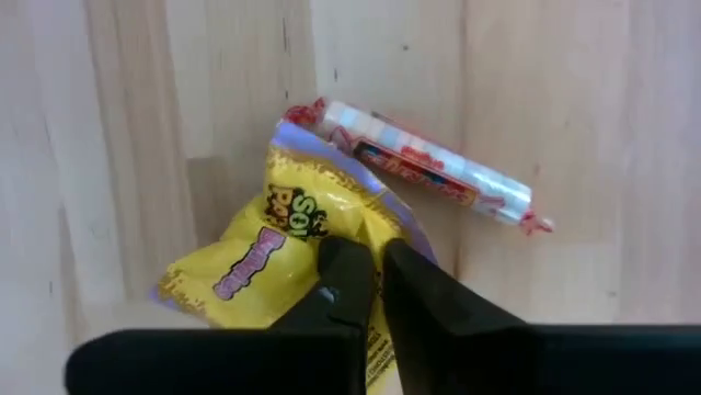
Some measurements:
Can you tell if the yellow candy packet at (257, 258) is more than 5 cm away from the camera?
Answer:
Yes
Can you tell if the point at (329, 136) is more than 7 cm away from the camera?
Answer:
Yes
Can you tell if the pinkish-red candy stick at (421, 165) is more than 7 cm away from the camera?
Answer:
Yes
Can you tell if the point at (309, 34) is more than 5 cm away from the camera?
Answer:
Yes
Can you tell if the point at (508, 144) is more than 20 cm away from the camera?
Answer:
No
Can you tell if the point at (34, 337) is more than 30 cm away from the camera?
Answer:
No
